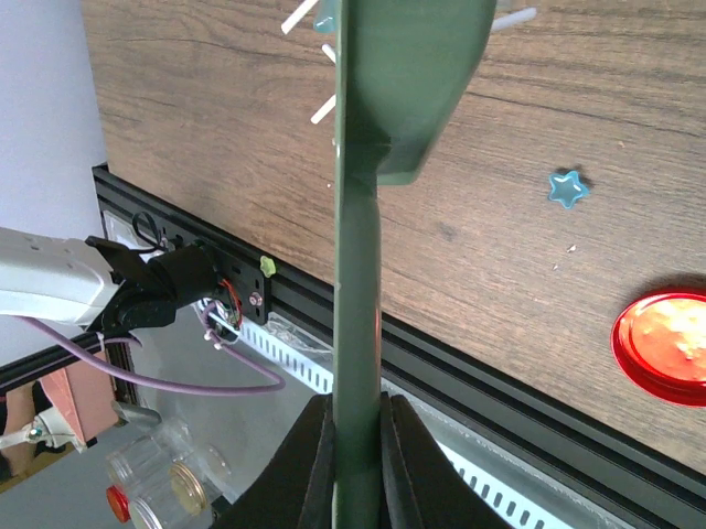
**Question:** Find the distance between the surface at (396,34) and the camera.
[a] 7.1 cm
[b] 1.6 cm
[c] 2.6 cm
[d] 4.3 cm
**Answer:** [a] 7.1 cm

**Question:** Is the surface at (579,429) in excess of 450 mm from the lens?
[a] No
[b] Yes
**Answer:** [a] No

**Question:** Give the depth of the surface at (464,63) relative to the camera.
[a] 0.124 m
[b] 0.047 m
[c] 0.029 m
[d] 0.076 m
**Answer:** [d] 0.076 m

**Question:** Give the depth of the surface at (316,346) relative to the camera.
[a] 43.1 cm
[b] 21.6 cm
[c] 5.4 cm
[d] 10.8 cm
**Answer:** [a] 43.1 cm

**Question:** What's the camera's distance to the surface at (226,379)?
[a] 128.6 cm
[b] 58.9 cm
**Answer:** [b] 58.9 cm

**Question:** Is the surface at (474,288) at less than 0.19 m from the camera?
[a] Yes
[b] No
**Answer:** [b] No

